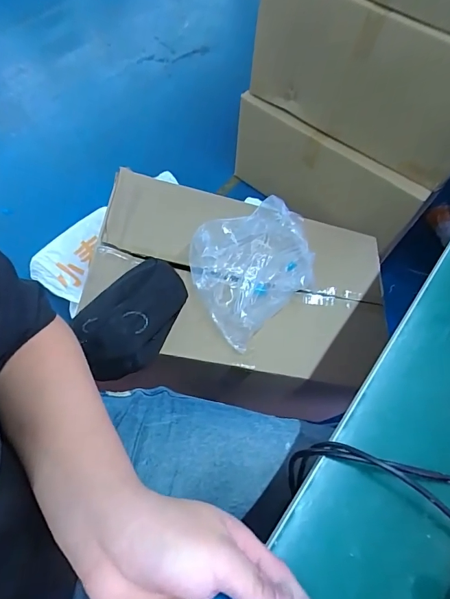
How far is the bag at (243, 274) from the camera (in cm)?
79.8
